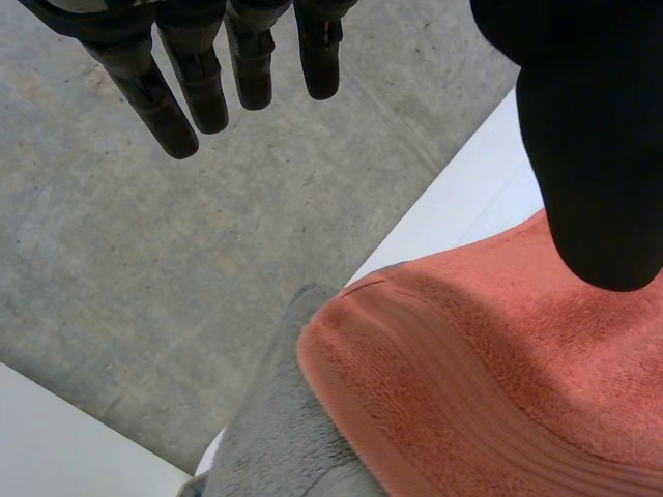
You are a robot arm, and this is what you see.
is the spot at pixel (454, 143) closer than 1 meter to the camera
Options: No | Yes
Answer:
Yes
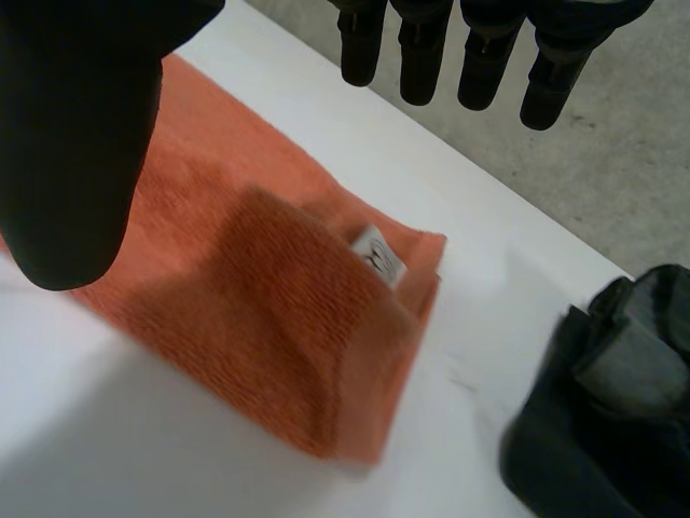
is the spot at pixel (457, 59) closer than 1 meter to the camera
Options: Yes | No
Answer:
Yes
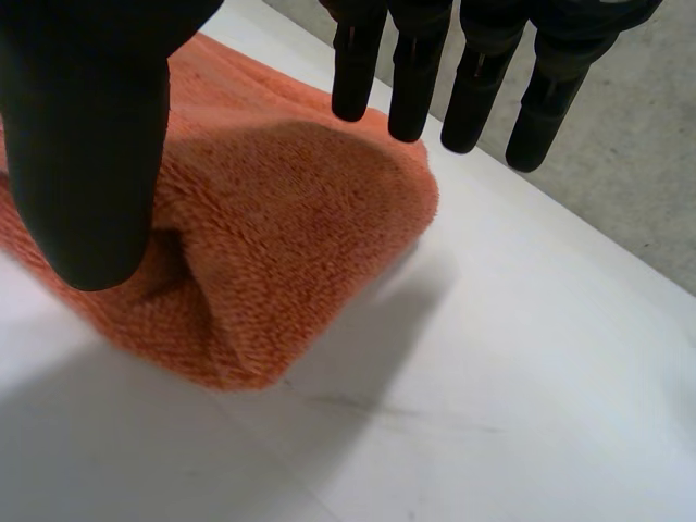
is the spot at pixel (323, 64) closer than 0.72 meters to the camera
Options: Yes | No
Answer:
Yes
